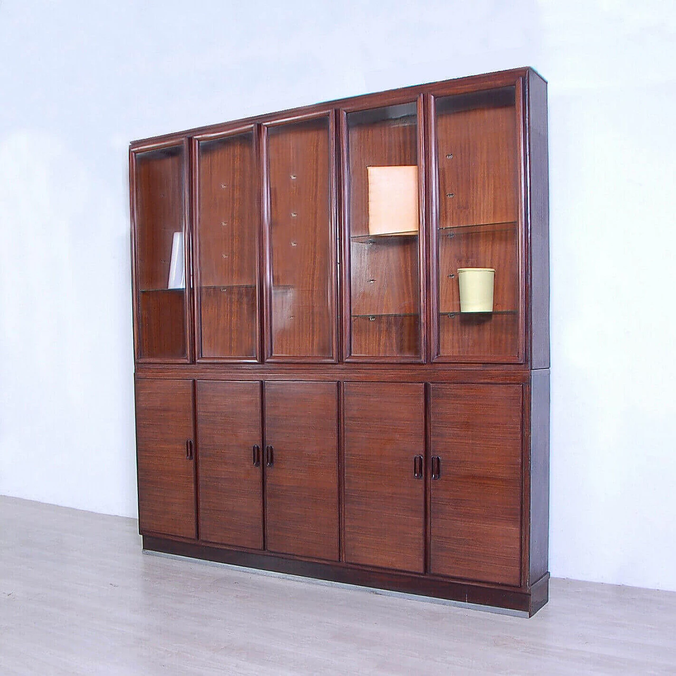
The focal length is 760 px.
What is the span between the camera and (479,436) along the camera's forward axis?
113 inches

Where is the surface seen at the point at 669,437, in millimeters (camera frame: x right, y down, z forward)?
(1309, 391, 3008)

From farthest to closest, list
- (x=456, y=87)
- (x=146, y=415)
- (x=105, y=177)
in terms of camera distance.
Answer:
1. (x=105, y=177)
2. (x=146, y=415)
3. (x=456, y=87)

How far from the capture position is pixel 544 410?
3023mm

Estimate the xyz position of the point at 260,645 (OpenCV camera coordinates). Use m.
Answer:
(-0.26, 1.04, 2.58)

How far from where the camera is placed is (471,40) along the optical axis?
3359 millimetres

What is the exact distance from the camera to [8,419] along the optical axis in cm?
516

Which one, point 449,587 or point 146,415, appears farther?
point 146,415

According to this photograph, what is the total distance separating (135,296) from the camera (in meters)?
3.76

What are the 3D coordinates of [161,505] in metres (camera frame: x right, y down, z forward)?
(-0.85, 0.81, 3.68)

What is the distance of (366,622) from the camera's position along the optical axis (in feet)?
9.11

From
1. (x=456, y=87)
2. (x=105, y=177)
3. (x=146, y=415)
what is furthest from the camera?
(x=105, y=177)

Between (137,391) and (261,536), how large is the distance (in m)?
0.97

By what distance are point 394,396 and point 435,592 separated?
2.55 feet

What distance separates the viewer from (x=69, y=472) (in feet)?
15.7

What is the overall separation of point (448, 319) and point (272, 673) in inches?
57.3

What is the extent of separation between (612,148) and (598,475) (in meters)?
1.33

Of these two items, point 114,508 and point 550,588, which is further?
point 114,508

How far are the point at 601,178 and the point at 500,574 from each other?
1624 millimetres

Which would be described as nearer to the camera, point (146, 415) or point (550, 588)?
point (550, 588)

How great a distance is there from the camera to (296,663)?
8.02 feet

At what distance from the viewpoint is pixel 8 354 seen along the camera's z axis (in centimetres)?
513

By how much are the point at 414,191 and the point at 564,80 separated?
31.1 inches
